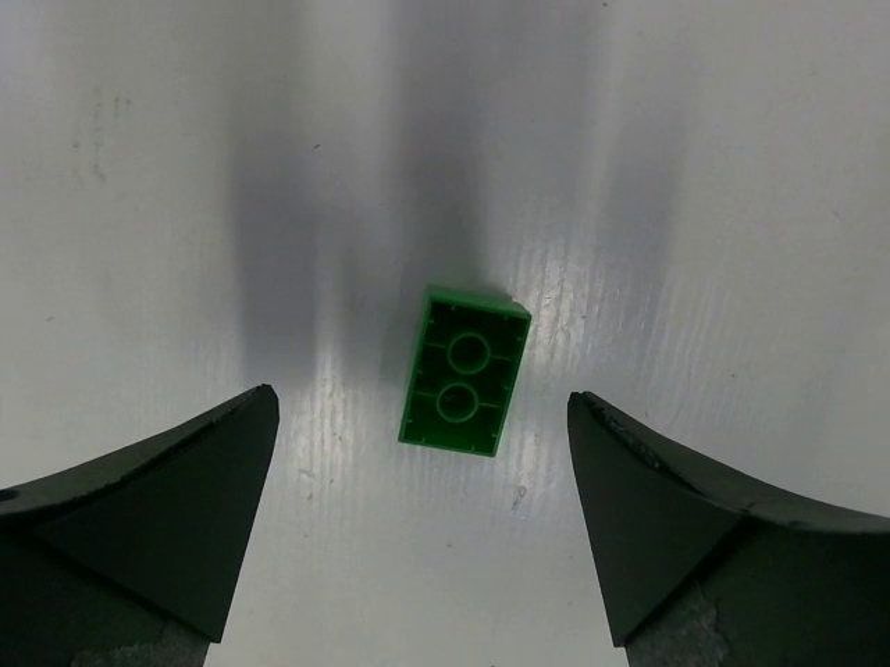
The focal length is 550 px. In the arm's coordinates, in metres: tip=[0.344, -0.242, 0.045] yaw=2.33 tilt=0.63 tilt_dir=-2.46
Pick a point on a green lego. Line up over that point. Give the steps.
Green lego: at (466, 370)
Spot straight below the gripper: (421, 380)
Error right in the picture ≈ 0.014 m
Error up in the picture ≈ 0.003 m
Picture right, in the arm's axes = (cos(yaw), sin(yaw)) = (cos(2.33), sin(2.33)) = (-0.688, 0.725)
Picture up, in the arm's axes = (-sin(yaw), cos(yaw)) = (-0.725, -0.688)
Move = error right · picture right + error up · picture up = 0.014 · (-0.688, 0.725) + 0.003 · (-0.725, -0.688) = (-0.012, 0.008) m
Goal = tip + move = (0.344, -0.242) + (-0.012, 0.008) = (0.332, -0.234) m
Distance to move = √((-0.012)² + 0.008²) = 0.014 m
Lined up before moving (within 0.02 m)? 0.014 < 0.02, so yes
